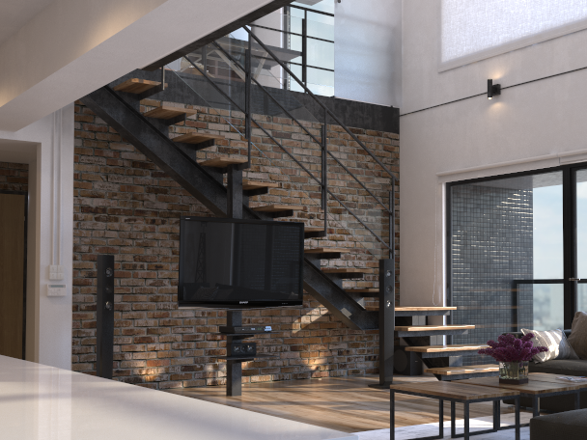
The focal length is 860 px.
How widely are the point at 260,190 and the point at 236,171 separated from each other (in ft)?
1.04

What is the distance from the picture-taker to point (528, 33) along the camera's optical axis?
8056 millimetres

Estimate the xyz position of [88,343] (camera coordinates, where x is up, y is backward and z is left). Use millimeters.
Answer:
(-1079, -7498, 1776)

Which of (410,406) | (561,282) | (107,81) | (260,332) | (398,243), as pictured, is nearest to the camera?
(107,81)

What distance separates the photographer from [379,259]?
8.04 m

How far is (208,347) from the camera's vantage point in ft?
26.6

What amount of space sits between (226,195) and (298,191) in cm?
119

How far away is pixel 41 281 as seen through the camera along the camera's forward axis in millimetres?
7329

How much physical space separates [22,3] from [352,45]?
14.7ft

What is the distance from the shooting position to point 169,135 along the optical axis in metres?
8.06

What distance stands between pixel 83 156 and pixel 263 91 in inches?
65.5

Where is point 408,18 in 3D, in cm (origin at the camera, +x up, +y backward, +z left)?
(223, -956, -128)

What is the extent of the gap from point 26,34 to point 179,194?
8.37ft

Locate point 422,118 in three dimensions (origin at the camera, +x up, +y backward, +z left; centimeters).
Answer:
(110, -928, -140)

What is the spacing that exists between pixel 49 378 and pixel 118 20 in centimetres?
284

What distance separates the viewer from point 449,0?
900 centimetres

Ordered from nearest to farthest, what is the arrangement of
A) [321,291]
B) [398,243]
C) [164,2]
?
[164,2] → [321,291] → [398,243]

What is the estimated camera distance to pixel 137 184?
7.85 m

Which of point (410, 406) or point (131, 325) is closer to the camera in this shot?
point (410, 406)

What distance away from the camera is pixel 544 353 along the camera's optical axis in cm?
629

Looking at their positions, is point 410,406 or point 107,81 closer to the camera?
point 107,81

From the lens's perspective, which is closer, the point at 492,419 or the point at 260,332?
the point at 492,419

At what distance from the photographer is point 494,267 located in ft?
27.4
